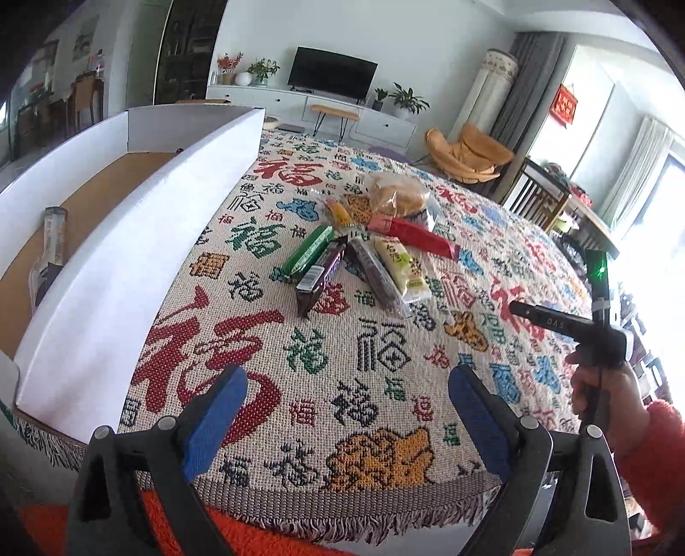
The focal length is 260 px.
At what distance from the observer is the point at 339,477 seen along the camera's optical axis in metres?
0.146

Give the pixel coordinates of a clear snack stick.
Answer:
[49,252]

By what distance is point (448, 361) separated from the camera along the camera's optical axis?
23.9 centimetres

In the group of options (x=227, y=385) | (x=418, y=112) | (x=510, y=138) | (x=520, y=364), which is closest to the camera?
(x=227, y=385)

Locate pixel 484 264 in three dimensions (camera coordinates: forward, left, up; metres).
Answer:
(0.396, -0.231, 0.049)

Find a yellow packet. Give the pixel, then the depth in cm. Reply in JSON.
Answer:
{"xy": [402, 267], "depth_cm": 28.9}

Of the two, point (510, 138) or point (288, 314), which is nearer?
point (288, 314)

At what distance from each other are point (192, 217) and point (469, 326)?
31.8 centimetres

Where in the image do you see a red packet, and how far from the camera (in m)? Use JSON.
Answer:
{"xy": [417, 233], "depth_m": 0.336}

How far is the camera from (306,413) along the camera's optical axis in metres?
0.172

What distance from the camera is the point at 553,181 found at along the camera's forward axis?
1.578 metres

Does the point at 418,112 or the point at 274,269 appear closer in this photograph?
the point at 274,269

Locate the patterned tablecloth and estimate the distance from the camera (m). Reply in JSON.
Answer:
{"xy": [377, 350], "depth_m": 0.227}

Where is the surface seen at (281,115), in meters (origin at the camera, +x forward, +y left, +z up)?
(2.246, 0.676, 1.882)

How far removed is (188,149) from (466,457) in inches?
14.19

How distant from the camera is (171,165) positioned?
15.6 centimetres

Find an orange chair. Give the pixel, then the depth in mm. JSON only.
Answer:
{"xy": [466, 154], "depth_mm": 1943}

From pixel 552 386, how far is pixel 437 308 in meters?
0.204

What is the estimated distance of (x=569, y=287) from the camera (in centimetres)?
49.2

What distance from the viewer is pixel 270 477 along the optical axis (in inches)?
5.28

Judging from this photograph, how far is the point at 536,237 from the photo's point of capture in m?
0.645

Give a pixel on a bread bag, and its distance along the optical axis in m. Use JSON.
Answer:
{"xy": [395, 197], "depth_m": 0.362}

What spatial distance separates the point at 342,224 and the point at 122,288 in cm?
25.3
